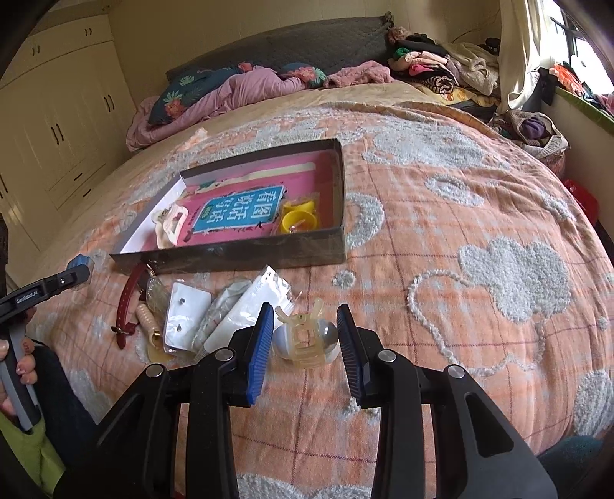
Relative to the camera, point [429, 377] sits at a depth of 64 millimeters.
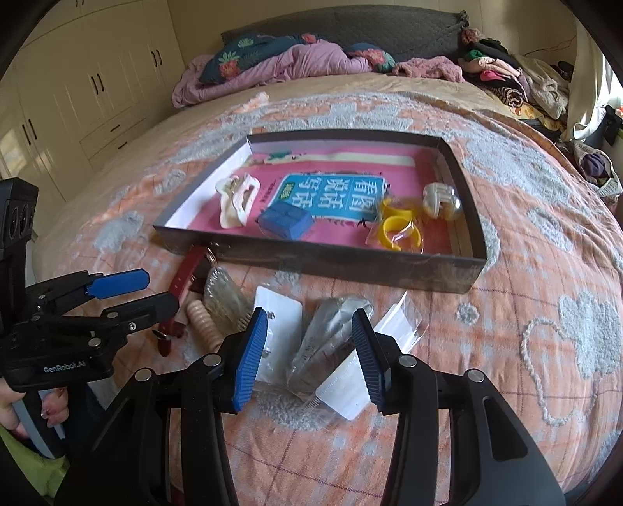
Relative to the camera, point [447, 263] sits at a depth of 138 millimeters.
